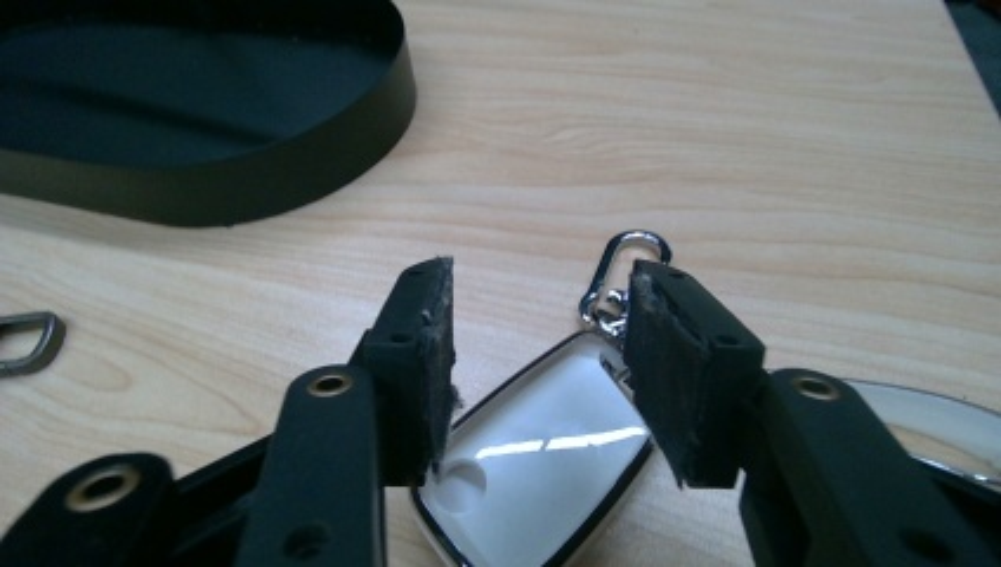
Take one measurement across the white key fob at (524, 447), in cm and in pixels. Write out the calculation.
Physical size: about 3.9 cm
Edge pixels: (480, 403), (597, 520)
Size in the image = sqrt((597 - 480)^2 + (520 - 403)^2) = 165 px
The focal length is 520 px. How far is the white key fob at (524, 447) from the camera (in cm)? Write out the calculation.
Distance from the camera = focal length * physical size / size in the image = 520 * 3.9 / 165 = 12.3 cm
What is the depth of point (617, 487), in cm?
12.1
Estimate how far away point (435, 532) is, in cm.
11.1
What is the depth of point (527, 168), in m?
0.208
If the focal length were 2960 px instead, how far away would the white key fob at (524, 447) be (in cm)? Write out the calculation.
Distance from the camera = focal length * physical size / size in the image = 2960 * 3.9 / 165 = 70.0 cm
